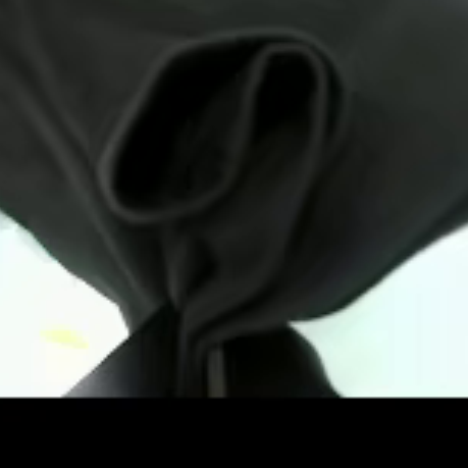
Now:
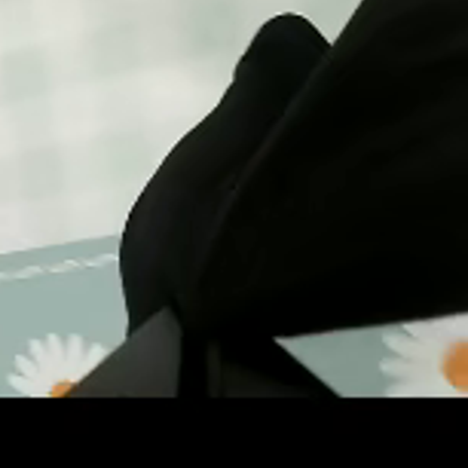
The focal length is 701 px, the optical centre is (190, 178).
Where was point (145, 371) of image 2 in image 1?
on the gripper
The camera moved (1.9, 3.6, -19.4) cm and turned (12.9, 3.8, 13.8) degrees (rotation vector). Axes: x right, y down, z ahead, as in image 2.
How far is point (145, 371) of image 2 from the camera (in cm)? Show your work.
Same point in image 1: it moves with the camera, so can't triangulate
Depth by eye ≈ 14.1 cm
